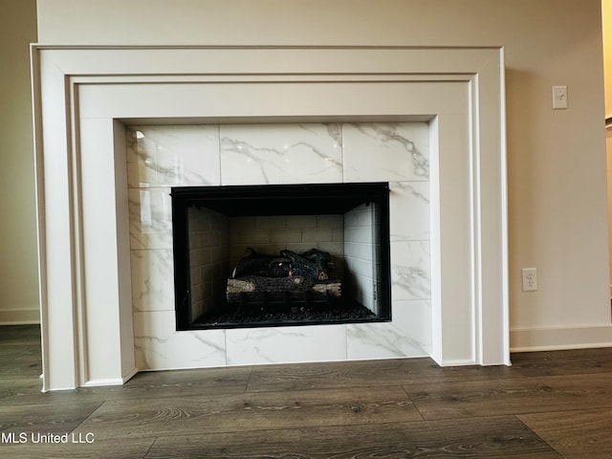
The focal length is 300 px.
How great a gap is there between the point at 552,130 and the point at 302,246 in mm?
1481

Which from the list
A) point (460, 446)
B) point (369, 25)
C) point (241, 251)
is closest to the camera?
point (460, 446)

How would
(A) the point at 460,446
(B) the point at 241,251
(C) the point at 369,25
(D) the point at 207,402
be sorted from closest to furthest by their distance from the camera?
(A) the point at 460,446 < (D) the point at 207,402 < (C) the point at 369,25 < (B) the point at 241,251

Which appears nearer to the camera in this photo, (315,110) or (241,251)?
(315,110)

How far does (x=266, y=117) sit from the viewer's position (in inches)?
54.4

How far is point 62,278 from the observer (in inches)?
50.7

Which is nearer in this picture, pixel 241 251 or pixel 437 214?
pixel 437 214

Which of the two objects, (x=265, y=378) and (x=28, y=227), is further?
(x=28, y=227)

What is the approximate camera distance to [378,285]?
1.57 m

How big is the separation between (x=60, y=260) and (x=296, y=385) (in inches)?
44.8

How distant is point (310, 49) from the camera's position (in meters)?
1.35

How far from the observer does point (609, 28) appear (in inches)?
95.5

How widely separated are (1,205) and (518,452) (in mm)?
3299

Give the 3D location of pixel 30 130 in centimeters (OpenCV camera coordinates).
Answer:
(-208, -75, 227)

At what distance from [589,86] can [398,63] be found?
1.03 metres

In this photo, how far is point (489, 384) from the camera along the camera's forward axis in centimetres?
123

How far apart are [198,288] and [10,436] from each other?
32.2 inches

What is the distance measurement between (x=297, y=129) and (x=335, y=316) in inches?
37.6

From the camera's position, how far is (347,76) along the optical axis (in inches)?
53.9

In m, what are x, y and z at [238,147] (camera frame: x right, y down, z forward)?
(-0.32, -0.39, 1.45)

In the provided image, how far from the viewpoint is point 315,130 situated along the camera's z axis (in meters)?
1.46

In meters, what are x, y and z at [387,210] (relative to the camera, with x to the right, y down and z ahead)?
(0.41, -0.09, 1.49)

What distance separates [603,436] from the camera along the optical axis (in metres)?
0.91
